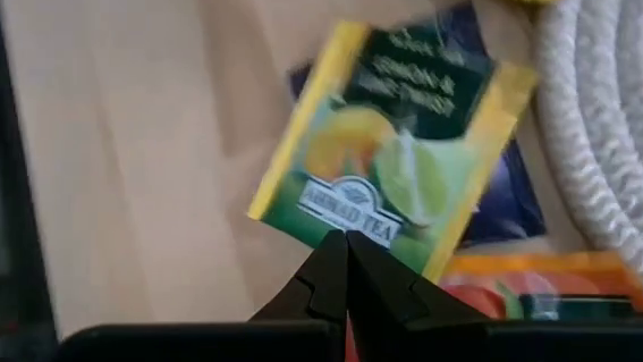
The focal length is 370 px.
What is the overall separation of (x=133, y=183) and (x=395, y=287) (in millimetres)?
128

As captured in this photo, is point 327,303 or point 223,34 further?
point 223,34

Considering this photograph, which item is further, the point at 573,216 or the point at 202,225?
the point at 202,225

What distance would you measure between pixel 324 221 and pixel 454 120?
0.049 metres

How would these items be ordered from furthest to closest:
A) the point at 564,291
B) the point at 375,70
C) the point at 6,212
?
1. the point at 6,212
2. the point at 375,70
3. the point at 564,291

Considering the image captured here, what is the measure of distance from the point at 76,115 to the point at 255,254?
0.373ft

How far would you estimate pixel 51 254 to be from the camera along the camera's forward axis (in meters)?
0.162

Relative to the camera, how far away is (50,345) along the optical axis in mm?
151

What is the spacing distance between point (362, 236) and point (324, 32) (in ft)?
0.264

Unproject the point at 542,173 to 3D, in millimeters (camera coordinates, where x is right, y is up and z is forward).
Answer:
(66, 2, 110)

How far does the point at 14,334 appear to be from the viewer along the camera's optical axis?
15.0 cm

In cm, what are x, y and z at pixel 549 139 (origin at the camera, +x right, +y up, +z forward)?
(6.6, 1.2, 10.7)

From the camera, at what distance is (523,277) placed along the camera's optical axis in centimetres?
10.2

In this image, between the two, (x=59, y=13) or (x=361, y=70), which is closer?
(x=361, y=70)

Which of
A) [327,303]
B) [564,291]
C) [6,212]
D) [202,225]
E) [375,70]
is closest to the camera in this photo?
[327,303]

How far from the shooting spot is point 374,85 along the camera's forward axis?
0.120 meters

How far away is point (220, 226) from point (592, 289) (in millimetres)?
118

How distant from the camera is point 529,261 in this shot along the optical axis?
0.340 ft

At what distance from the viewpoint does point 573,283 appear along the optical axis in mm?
98

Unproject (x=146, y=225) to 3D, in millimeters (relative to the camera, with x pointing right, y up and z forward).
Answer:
(-72, -18, 149)

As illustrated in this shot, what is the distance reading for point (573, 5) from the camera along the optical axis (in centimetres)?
10.8

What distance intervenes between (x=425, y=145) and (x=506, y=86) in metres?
0.028

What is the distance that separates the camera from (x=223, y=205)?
0.460 ft
